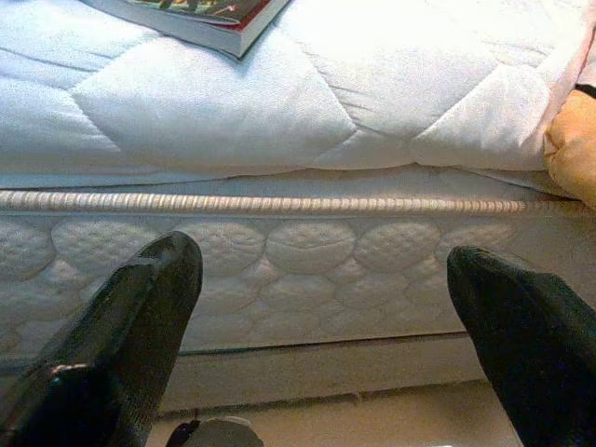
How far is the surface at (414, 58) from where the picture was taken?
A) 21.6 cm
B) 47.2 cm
A
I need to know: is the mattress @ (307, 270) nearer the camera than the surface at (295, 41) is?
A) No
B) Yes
A
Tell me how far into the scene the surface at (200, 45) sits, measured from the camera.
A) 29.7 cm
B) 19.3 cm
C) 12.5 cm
B
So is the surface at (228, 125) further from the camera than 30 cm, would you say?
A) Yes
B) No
B
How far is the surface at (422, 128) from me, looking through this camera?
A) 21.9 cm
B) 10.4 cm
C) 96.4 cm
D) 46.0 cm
A
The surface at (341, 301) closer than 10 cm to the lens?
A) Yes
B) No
B
